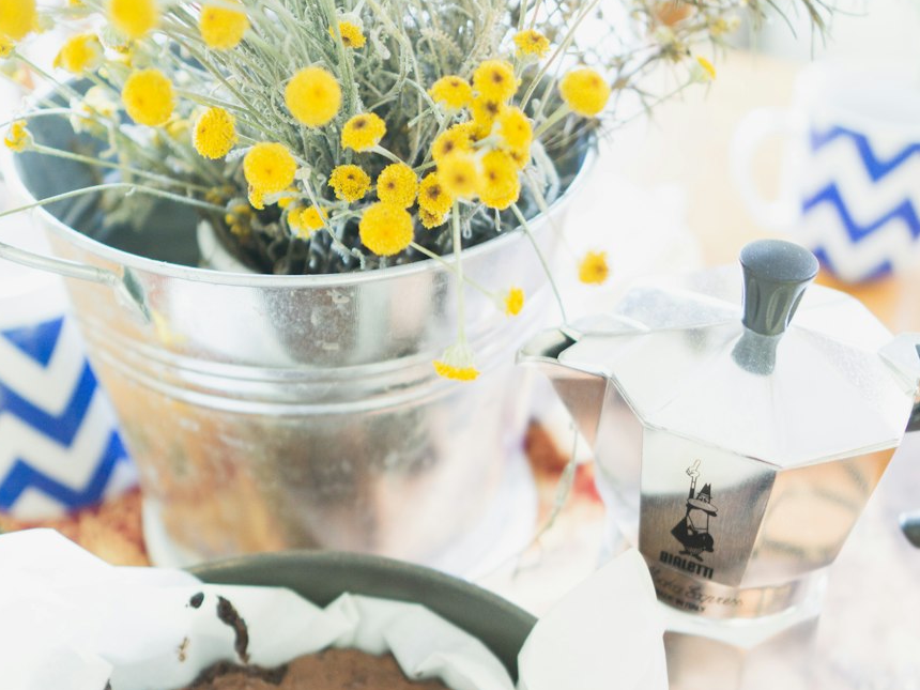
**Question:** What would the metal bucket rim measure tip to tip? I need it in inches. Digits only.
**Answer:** 6.1

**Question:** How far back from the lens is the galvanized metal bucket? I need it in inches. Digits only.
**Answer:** 16.9

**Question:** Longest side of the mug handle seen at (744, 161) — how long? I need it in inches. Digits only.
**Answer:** 2.5

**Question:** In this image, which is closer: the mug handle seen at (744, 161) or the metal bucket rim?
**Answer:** metal bucket rim

